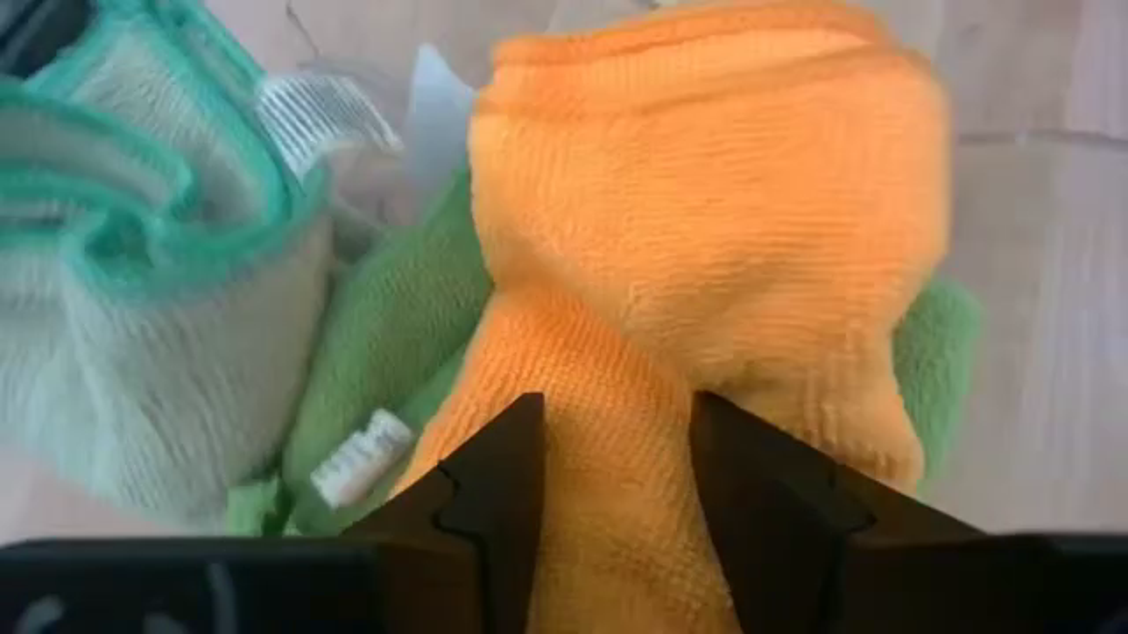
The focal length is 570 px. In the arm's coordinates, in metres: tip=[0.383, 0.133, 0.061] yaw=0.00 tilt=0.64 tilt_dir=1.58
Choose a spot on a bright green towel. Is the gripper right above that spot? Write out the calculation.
Bright green towel: pixel (397, 353)
Where the gripper would land: (621, 420)
Offset right in the image ≈ -0.048 m
Offset up in the image ≈ 0.016 m
Image right, in the arm's axes = (cos(yaw), sin(yaw)) = (cos(0.00), sin(0.00)) = (1.000, 0.000)
Image up, in the arm's axes = (-sin(yaw), cos(yaw)) = (0.000, 1.000)
Move = offset right × image right + offset up × image up = -0.048 × (1.000, 0.000) + 0.016 × (0.000, 1.000) = (-0.048, 0.016) m
New position = tip + move = (0.383, 0.133) + (-0.048, 0.016) = (0.335, 0.149) m
Length of the move = √((-0.048)² + 0.016²) = 0.051 m
Lined up (within 0.02 m)? 0.051 ≥ 0.02, so no
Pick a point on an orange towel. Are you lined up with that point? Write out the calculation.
Orange towel: pixel (707, 229)
Where the gripper would land: (621, 420)
Offset right in the image ≈ 0.012 m
Offset up in the image ≈ 0.026 m
Image right, in the arm's axes = (cos(yaw), sin(yaw)) = (cos(0.00), sin(0.00)) = (1.000, 0.000)
Image up, in the arm's axes = (-sin(yaw), cos(yaw)) = (0.000, 1.000)
Move = offset right × image right + offset up × image up = 0.012 × (1.000, 0.000) + 0.026 × (0.000, 1.000) = (0.012, 0.026) m
New position = tip + move = (0.383, 0.133) + (0.012, 0.026) = (0.395, 0.159) m
Length of the move = √(0.012² + 0.026²) = 0.029 m
Lined up (within 0.02 m)? 0.029 ≥ 0.02, so no
